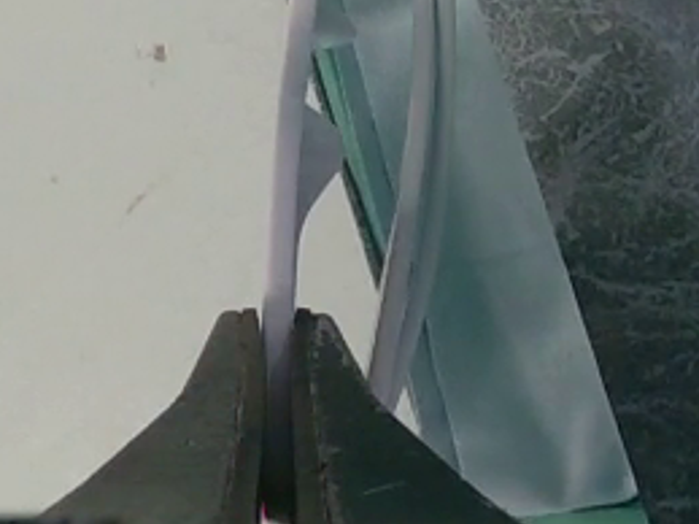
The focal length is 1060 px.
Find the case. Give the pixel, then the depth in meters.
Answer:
(630, 47), 0.109 meters

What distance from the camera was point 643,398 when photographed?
11.0 cm

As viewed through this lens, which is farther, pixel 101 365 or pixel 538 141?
pixel 101 365

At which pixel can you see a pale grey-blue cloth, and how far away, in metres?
(508, 293), 0.199 metres

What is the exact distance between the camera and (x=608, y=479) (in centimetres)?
18.8

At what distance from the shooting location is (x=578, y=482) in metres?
0.191

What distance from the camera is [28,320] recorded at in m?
0.273

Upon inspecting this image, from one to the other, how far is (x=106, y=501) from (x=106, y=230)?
181 mm

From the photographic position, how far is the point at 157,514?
80 mm

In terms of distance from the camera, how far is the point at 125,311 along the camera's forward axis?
0.255 metres

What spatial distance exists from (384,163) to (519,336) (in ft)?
0.133

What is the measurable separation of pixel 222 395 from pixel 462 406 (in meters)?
0.102

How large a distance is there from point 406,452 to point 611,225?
3.4cm

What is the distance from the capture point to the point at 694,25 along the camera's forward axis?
120mm

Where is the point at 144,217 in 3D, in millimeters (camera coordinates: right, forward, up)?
(-49, 251, 11)

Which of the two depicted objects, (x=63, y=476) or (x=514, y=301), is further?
(x=63, y=476)

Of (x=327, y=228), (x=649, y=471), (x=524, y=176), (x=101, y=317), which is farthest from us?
(x=101, y=317)

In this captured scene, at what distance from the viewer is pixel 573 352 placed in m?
0.193

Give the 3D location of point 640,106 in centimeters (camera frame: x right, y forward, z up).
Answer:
(3.0, 10.9, 1.6)
